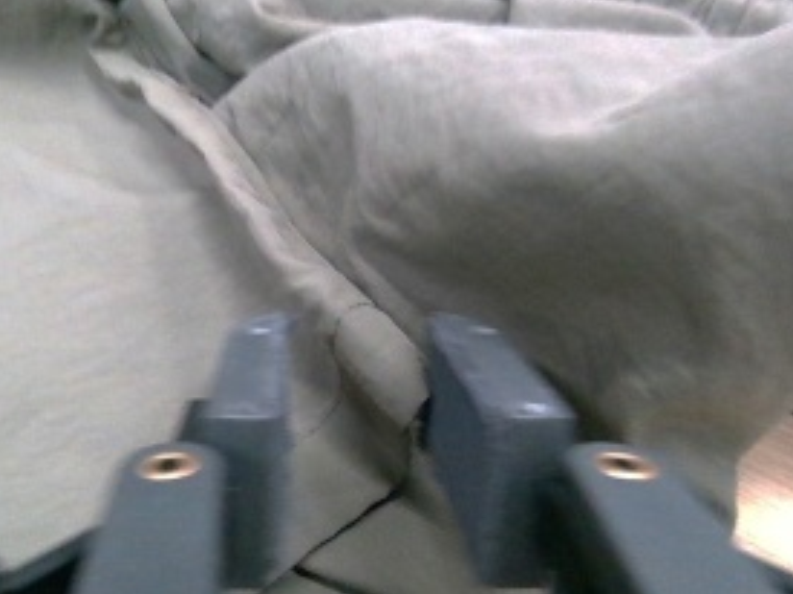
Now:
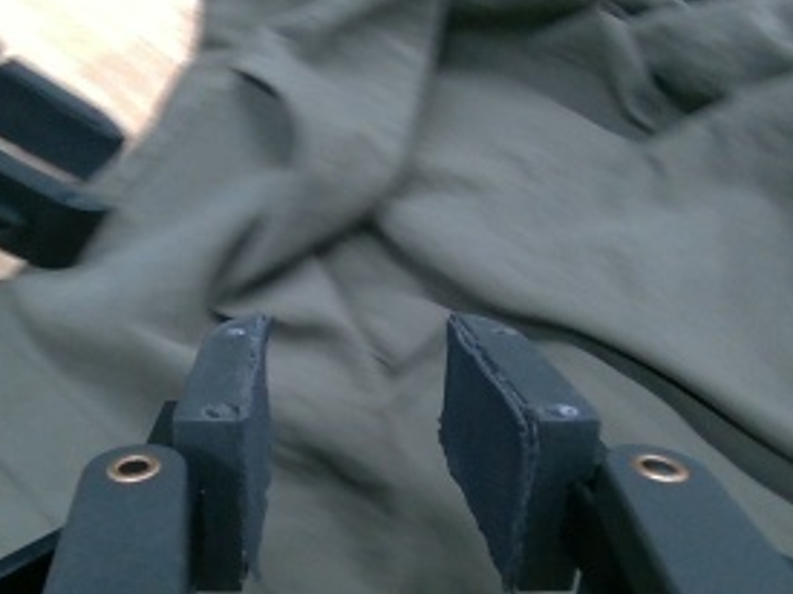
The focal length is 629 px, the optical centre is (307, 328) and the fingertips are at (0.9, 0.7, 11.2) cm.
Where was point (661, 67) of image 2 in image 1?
[200, 44]
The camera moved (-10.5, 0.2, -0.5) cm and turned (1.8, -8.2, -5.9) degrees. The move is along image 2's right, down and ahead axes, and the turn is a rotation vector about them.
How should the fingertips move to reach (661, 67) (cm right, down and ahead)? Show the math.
Same point in image 1: (200, 44)
Lens distortion: small
Corrected for the turn = (200, 44) rotated by (-1.8, 8.2, 5.9) degrees = (320, 66)
Shift in x = 320 − 661 = -341 px
Pixels from centre = 320 − 307 = 13 px
Depth = (focal length × move right − pixels from centre × move ahead) / shift = (629 × (-10.5) − 13 × (-0.5)) / (-341) = (-6604.5 − (-6.5)) / (-341) = -6598 / (-341) = 19.3 cm
Right of the camera ≈ 11.0 cm
Down from the camera ≈ -8.1 cm
Offset = (right, down, depth) − fingertips = (11.0, -8.1, 19.3) − (0.9, 0.7, 11.2) = (10.1, -8.8, 8.1) cm
Would the fingertips close on that exact spot? no
